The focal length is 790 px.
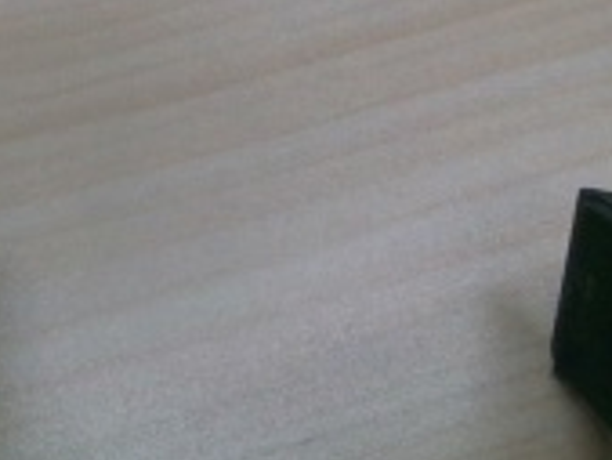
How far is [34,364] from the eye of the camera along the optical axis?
0.098 meters

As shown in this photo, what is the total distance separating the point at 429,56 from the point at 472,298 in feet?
0.134

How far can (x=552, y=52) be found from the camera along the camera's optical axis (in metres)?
0.133

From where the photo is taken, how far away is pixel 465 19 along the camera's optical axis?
133 millimetres

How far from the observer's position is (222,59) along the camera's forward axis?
0.123 metres

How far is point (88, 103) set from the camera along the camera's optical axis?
11.6cm

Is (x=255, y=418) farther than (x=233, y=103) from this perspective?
No

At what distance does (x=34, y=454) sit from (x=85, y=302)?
2.0 centimetres

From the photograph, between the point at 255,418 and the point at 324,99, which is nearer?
the point at 255,418

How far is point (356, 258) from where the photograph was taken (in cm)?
11.1

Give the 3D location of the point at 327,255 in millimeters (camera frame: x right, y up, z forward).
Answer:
(2, -3, 111)

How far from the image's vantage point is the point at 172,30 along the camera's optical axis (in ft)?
0.407

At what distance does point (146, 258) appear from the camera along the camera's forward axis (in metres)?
0.106

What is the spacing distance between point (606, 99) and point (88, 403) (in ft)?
0.297

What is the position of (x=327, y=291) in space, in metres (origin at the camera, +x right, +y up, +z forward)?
(0.002, -0.008, 0.108)

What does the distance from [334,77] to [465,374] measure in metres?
0.048

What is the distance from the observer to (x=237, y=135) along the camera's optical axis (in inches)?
4.61

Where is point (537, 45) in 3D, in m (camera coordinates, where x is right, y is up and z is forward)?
(0.036, 0.030, 0.133)
